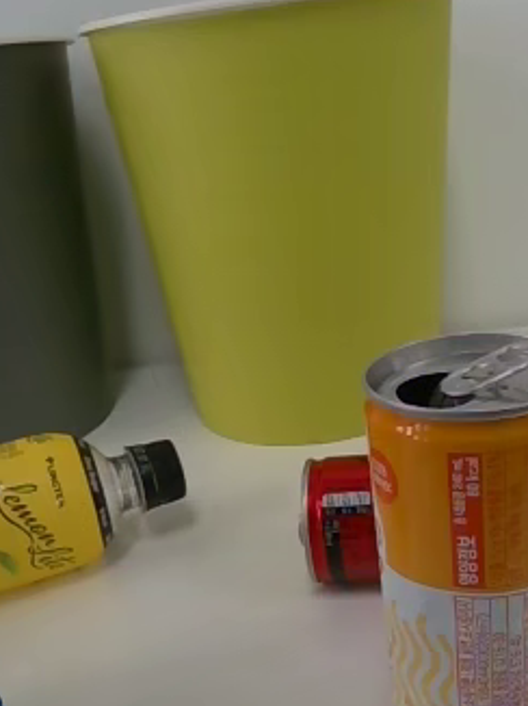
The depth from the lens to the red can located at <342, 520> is 13 in.
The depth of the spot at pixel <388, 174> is 17 in.
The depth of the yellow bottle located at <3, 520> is 14 in.
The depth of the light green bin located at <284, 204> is 17 in.
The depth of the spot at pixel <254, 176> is 17 in.
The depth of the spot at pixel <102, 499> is 15 in.
